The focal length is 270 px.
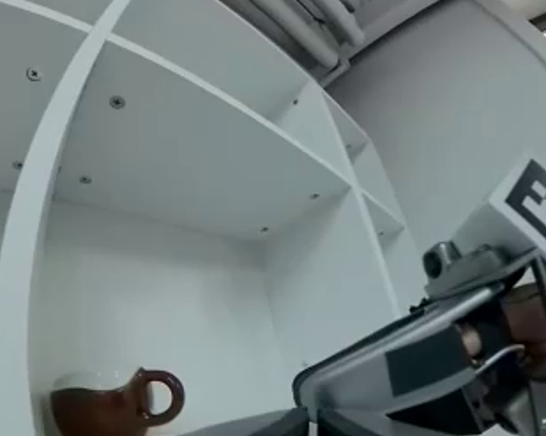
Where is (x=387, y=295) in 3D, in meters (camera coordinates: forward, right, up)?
(0.356, 0.169, -0.111)

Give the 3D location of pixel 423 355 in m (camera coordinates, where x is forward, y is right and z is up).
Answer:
(0.091, 0.063, -0.057)

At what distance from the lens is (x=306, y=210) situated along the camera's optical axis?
1.614 feet

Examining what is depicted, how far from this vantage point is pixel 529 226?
0.09 meters

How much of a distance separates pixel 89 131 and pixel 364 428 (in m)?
0.34

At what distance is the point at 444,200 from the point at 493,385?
3.013 ft

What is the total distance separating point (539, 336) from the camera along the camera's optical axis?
0.08 meters

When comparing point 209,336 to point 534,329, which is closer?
point 534,329

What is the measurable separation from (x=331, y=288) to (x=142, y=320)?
29.4cm

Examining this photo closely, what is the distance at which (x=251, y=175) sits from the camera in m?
0.39

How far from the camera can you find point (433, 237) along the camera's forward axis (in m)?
0.85

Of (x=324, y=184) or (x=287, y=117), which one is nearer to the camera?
(x=324, y=184)

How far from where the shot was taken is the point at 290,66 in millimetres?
571

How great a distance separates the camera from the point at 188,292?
405 mm

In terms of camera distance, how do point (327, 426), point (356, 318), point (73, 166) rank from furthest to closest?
point (356, 318) → point (73, 166) → point (327, 426)

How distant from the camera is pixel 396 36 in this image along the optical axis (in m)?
1.24

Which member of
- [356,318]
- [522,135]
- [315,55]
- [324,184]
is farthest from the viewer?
[315,55]

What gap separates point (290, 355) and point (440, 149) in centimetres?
95.0

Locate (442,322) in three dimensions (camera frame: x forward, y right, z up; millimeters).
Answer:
(93, 72, -42)

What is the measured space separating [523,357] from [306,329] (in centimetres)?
37.8

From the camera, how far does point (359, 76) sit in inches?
52.25

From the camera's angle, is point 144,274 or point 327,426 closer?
point 327,426

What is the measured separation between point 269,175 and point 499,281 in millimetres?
327
